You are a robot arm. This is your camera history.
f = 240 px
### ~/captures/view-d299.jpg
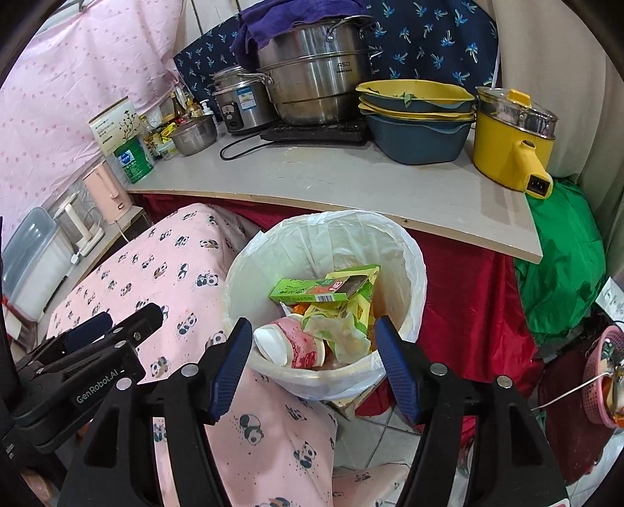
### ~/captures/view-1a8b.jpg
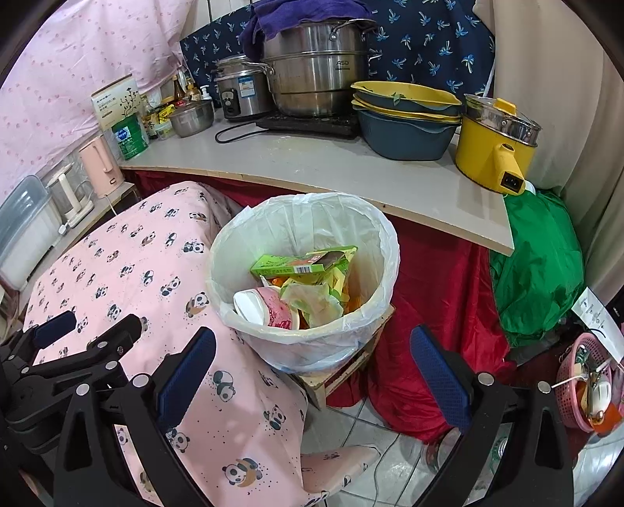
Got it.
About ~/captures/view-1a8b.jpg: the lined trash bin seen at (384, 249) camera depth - 295 millimetres.
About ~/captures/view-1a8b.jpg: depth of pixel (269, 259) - 421 millimetres.
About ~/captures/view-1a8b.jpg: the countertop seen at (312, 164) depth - 439 millimetres.
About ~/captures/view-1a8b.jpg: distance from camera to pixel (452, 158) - 454 millimetres.
